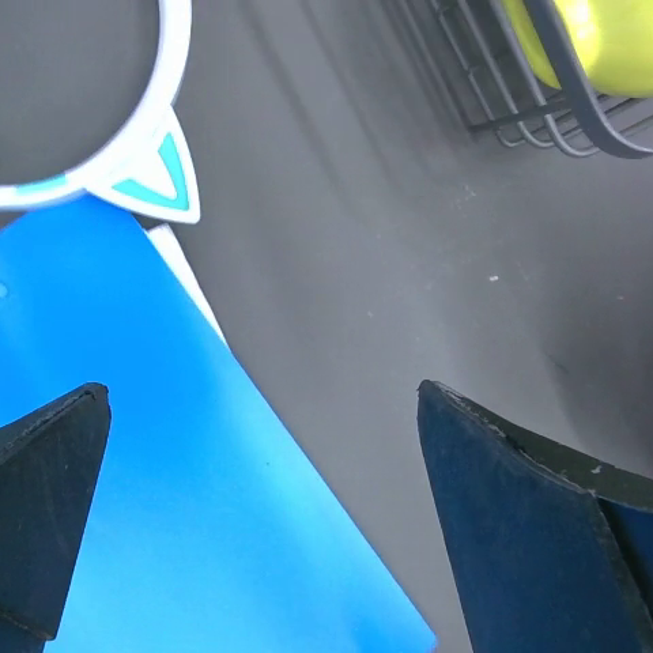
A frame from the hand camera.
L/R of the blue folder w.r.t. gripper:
left
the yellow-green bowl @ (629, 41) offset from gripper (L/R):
right: 12 centimetres
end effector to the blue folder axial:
1 centimetre
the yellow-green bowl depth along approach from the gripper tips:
11 centimetres
